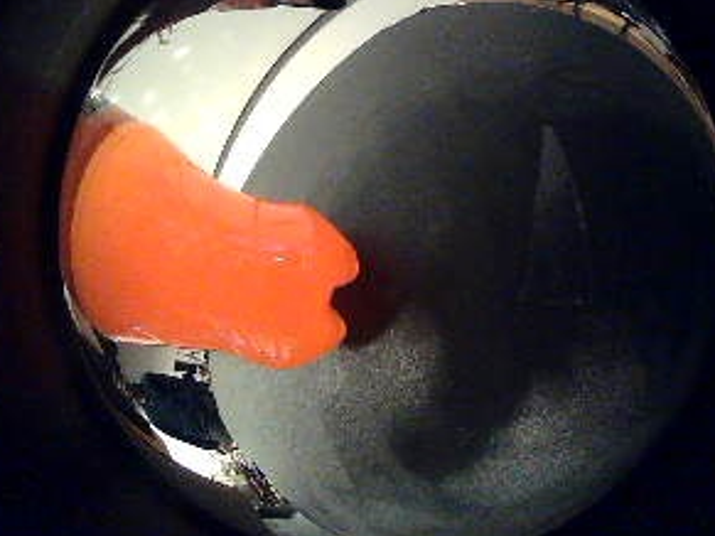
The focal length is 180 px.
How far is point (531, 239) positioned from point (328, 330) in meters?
0.079

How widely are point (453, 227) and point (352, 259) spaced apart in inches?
1.75

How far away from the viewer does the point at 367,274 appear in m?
0.090

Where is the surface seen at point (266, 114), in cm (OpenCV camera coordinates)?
(-36.8, -53.1, 49.2)

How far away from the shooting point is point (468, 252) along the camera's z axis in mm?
58

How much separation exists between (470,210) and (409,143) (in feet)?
0.194

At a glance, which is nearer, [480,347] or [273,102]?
[480,347]

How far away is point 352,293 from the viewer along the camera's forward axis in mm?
95

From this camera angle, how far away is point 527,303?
0.139ft

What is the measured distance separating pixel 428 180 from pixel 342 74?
40.1cm

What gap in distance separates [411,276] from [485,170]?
0.176 feet

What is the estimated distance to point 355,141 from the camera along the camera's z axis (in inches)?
5.05

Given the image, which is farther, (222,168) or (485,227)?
(222,168)

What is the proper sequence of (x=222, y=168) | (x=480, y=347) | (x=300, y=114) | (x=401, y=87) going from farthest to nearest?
(x=222, y=168), (x=300, y=114), (x=401, y=87), (x=480, y=347)

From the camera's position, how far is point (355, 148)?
125 mm

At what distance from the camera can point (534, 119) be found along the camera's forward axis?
3.7 cm

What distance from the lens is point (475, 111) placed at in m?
0.058

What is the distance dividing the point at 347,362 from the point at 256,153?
863 mm

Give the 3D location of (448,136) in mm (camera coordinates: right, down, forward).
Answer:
(45, -65, 69)

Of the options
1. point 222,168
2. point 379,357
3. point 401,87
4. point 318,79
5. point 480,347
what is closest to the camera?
point 480,347

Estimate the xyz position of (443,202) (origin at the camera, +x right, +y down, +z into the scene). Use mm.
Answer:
(36, -26, 67)

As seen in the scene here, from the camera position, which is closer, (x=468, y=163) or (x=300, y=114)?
(x=468, y=163)

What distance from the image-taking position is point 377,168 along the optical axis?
0.332 feet
